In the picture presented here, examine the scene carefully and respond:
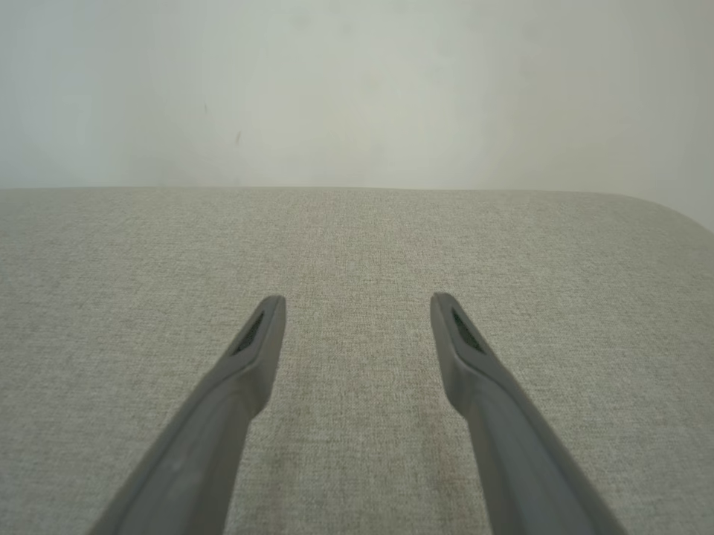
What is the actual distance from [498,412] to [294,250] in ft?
0.61

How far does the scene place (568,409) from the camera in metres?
0.14

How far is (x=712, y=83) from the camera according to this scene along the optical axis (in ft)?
1.39

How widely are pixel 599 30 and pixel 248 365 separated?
52.6 centimetres

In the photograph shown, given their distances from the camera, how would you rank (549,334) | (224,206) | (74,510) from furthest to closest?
1. (224,206)
2. (549,334)
3. (74,510)

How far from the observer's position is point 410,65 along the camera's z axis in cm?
43.6

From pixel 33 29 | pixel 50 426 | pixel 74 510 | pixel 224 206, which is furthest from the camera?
pixel 33 29

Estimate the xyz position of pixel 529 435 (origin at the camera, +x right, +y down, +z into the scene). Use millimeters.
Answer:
(32, 31, 63)

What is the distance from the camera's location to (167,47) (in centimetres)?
43.8

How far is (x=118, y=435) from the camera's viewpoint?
0.13 meters

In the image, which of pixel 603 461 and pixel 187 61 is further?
pixel 187 61

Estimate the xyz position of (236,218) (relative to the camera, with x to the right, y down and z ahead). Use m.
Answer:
(-0.090, -0.037, 0.282)

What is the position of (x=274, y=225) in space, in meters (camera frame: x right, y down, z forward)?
(-0.059, -0.030, 0.270)

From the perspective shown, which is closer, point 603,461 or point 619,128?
point 603,461

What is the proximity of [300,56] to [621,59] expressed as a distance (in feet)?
1.23

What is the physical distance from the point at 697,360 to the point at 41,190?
50.2cm

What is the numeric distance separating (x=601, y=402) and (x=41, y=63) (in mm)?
644

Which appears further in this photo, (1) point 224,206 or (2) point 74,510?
(1) point 224,206

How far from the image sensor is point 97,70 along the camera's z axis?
45.2cm

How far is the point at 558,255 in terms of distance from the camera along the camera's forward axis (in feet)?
0.79

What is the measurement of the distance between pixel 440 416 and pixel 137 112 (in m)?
0.52

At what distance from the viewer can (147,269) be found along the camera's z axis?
0.719 ft

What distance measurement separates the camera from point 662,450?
0.13 metres
